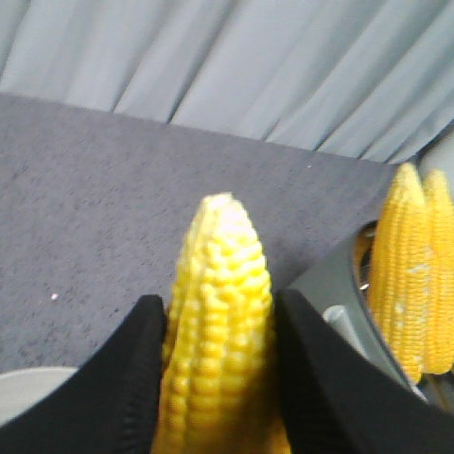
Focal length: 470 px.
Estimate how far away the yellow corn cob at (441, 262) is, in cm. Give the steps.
Real size: about 17.5 cm
Edge pixels: (441, 373), (442, 173)
Size in pixels = sqrt((442 - 441)^2 + (373 - 173)^2) = 200 px
Distance = focal length * real size / size in pixels = 470 * 17.5 / 200 = 41.1 cm
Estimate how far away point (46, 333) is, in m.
0.333
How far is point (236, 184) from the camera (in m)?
0.604
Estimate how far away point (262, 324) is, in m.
0.100
